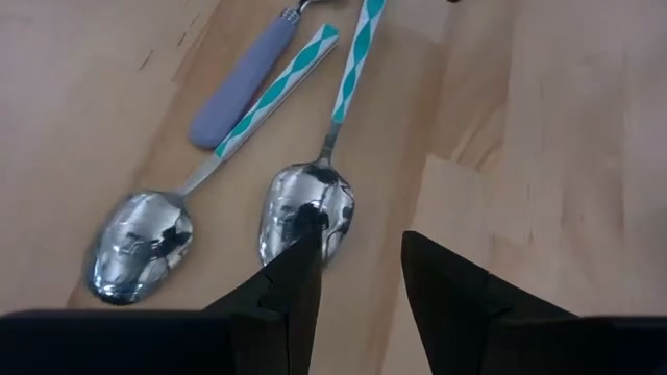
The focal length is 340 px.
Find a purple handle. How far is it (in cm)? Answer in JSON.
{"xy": [219, 116], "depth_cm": 16.7}
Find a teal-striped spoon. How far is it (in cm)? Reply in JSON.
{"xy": [309, 203], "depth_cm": 15.5}
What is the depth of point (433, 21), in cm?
22.1
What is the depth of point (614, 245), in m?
0.204
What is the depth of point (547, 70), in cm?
23.2
